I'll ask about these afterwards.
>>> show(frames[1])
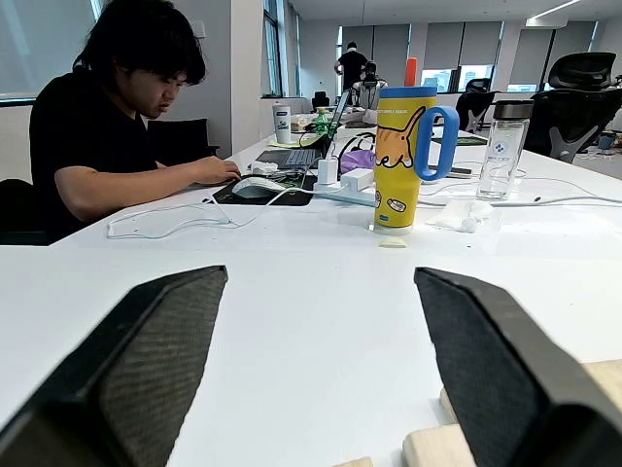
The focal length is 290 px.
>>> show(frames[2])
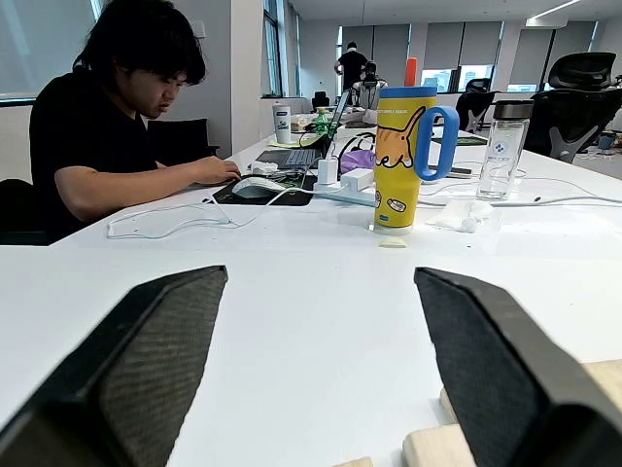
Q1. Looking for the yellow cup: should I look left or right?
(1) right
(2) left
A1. (1)

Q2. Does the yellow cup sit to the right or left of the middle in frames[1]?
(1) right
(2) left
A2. (1)

